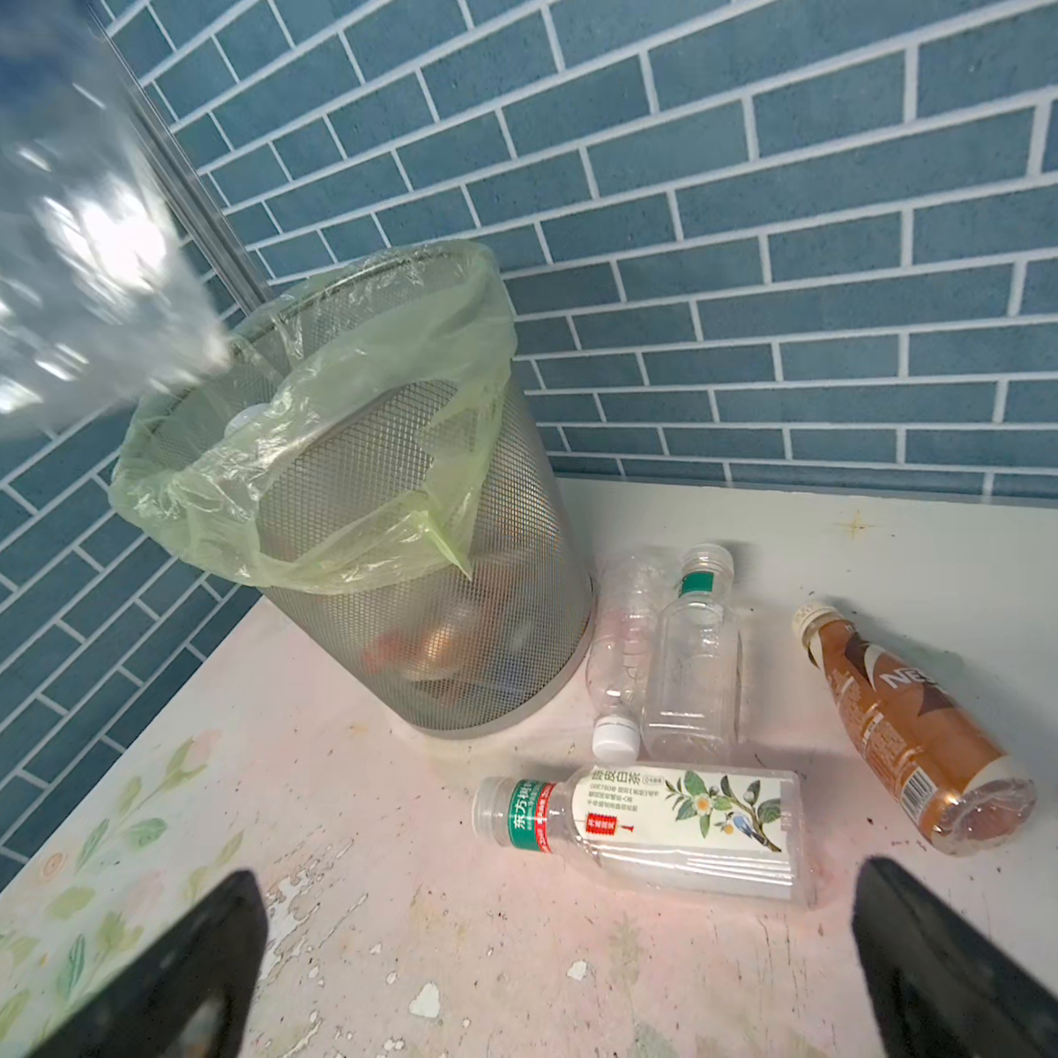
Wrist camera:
Query: Estimate the camera's range to the brown plastic bottle at <964, 791>. Answer in mm. Leave out the unit.
Result: 290
Query: What's the grasp width for the brown plastic bottle at <964, 791>? Answer in mm. Leave out the unit.
Result: 55
Query: Estimate depth: the green label at <529, 806>. Answer in mm. Leave out the unit.
Result: 381
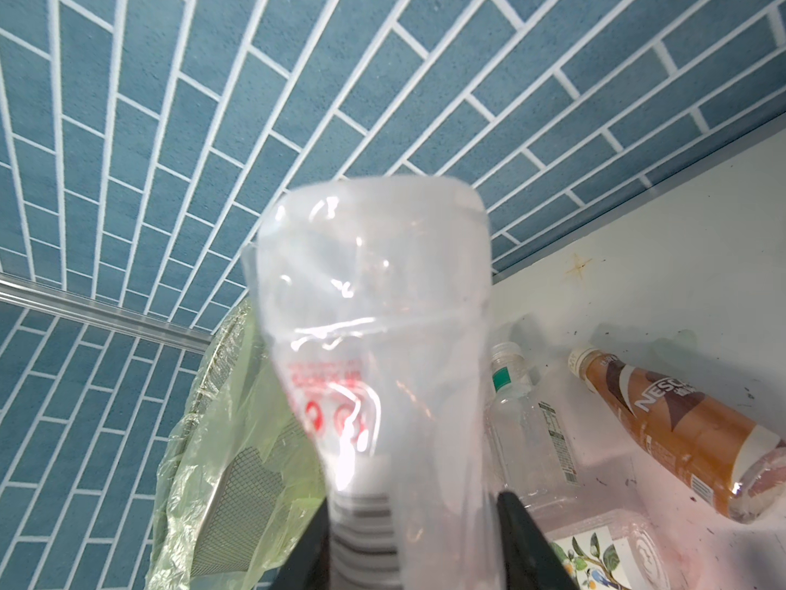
Query: Estimate the camera's range to the brown bottle. Answer in mm. Leave out the unit.
Result: 227
Query: What's the grasp width for the brown bottle? Answer in mm. Leave out the unit.
Result: 55
